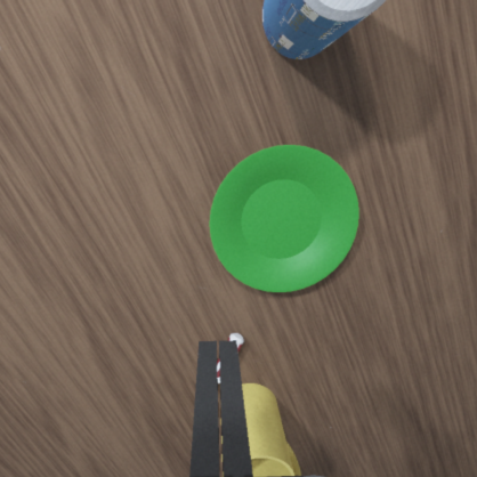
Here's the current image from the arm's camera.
Please report the distance between the fingertips and the mug near (x=267, y=435). (Unit: centimetres) No need to be exact. Answer in a sentence. The separation between the fingertips and the mug near (x=267, y=435) measures 26 centimetres.
Would moving the gripper 40 centimetres in its pointing direction leave it still before the plate near (x=284, y=218)? no
Needed: the hand-frame displacement taking the fingertips to pixel (x=268, y=19). (Unit: centimetres) No need to be exact. Answer in a sentence. The TCP reaches pixel (x=268, y=19) after a tool-frame translation of 4 centimetres right, 18 centimetres up and 20 centimetres forward.
How far left or right of the fingertips is the plate near (x=284, y=218)? (Unit: centimetres) No need to be exact. Answer in a sentence. The horizontal offset in the image from the tool tip to the plate near (x=284, y=218) is 7 centimetres right.
Am I supposed to move up or down in my camera frame to point at the plate near (x=284, y=218)? Answer in a sentence. In the camera picture, the jaws need to travel toward the plate near (x=284, y=218) by going up.
